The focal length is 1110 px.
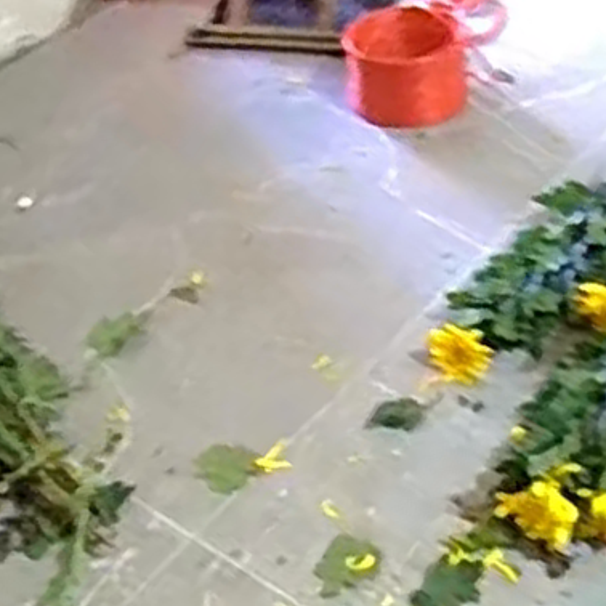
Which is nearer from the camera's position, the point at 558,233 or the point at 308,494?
the point at 308,494

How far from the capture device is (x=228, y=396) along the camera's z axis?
1.111 metres

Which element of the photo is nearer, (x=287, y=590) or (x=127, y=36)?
(x=287, y=590)

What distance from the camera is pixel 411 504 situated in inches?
38.37

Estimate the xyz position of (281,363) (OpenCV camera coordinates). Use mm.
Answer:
(-22, 62, 1140)

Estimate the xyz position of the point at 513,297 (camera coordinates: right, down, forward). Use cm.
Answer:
(21.4, -0.6, 112.3)

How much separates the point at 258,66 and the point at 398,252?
46.2 cm

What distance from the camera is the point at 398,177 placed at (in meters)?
1.384

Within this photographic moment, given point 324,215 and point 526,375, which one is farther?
point 324,215

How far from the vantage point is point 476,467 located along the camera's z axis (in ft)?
3.287

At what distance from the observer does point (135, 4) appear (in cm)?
180.6

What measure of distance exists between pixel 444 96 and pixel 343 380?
1.632 ft

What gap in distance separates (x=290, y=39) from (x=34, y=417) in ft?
2.449

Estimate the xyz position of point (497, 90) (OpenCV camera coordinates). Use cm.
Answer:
(25.5, -27.7, 145.9)

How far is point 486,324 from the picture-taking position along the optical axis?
109.9 cm

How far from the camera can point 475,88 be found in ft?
4.783

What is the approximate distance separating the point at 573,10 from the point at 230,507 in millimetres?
984

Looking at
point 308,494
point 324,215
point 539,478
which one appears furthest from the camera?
point 324,215

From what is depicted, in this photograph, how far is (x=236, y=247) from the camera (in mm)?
1310

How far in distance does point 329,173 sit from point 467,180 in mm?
172

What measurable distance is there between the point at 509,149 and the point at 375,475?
0.557m

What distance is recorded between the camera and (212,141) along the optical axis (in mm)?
1487

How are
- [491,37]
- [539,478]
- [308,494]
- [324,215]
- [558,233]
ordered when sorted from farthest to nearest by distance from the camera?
[491,37] > [324,215] > [558,233] > [308,494] > [539,478]
